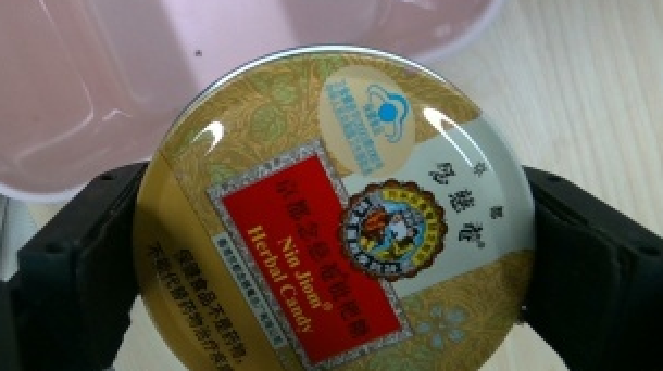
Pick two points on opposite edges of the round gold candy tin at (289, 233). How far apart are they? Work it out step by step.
Actual size ≈ 6.1 cm
Endpoints: (135, 233), (533, 233)
Apparent size = 533 − 135 = 398 px
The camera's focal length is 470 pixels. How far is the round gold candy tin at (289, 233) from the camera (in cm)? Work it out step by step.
Depth = focal length × actual size / apparent size = 470 × 6.1 / 398 = 7.2 cm
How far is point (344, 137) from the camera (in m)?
0.067
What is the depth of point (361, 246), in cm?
7.1
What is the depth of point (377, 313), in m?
0.073
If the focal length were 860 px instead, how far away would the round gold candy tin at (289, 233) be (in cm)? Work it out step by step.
Depth = focal length × actual size / apparent size = 860 × 6.1 / 398 = 13.2 cm
